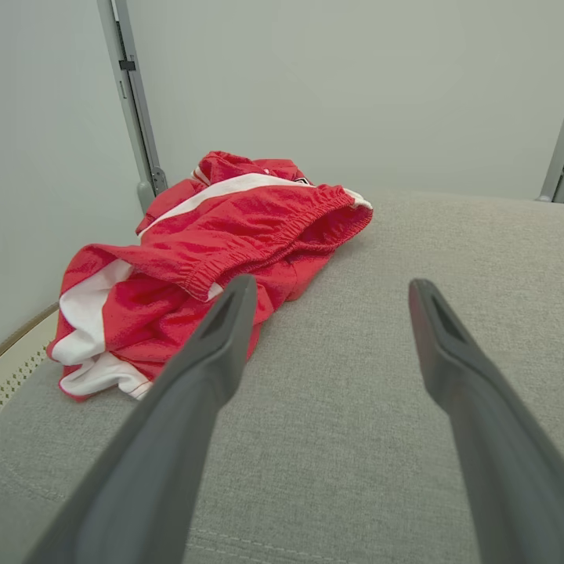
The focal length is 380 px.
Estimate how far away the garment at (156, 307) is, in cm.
32.2
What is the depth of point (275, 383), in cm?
27.0
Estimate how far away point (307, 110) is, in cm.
87.0
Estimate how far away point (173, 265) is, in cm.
27.1
